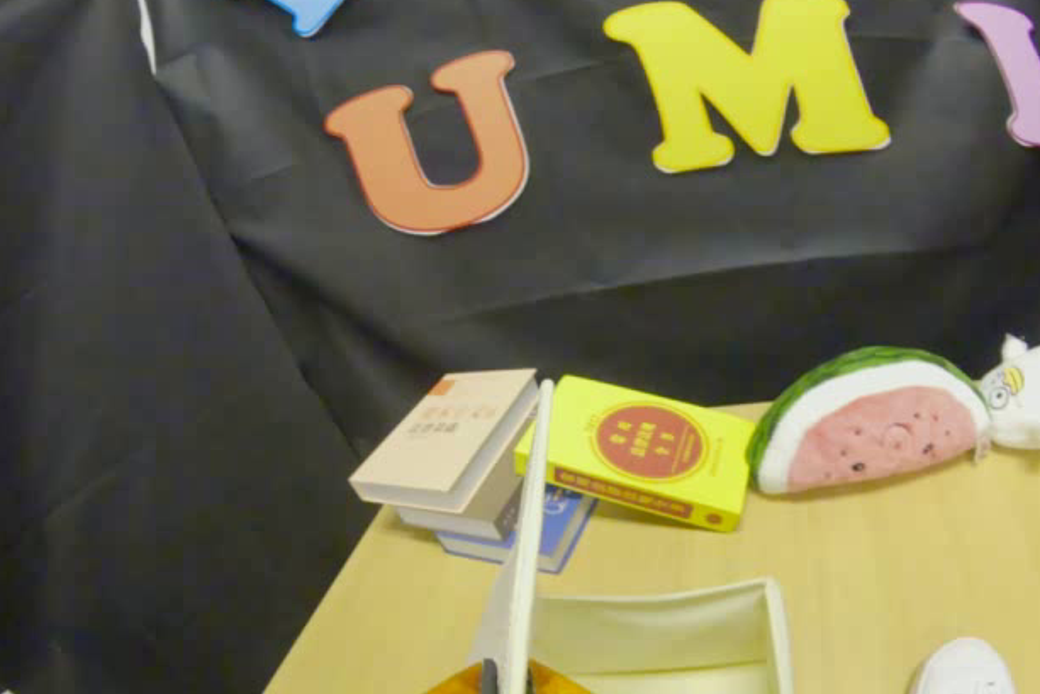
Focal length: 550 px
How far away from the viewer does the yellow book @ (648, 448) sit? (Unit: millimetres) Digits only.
617
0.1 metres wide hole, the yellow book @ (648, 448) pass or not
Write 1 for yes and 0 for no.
0
